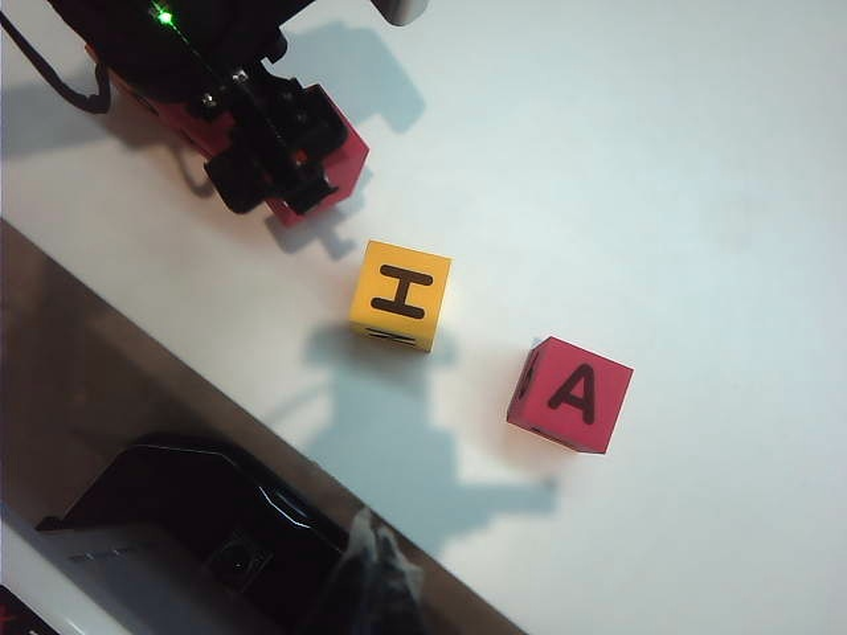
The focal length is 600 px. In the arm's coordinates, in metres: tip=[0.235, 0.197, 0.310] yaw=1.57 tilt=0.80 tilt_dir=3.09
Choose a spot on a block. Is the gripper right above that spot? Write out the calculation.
Block: at (401, 285)
Going straight down, the gripper lands at: (399, 489)
Error right in the picture ≈ -0.002 m
Error up in the picture ≈ 0.114 m
Picture right, in the arm's axes = (cos(yaw), sin(yaw)) = (cos(1.57), sin(1.57)) = (0.001, 1.000)
Picture up, in the arm's axes = (-sin(yaw), cos(yaw)) = (-1.000, 0.001)
Move = error right · picture right + error up · picture up = -0.002 · (0.001, 1.000) + 0.114 · (-1.000, 0.001) = (-0.114, -0.002) m
Goal = tip + move = (0.235, 0.197) + (-0.114, -0.002) = (0.121, 0.195) m
Distance to move = √((-0.114)² + (-0.002)²) = 0.114 m
Lined up (within 0.02 m)? 0.114 ≥ 0.02, so no
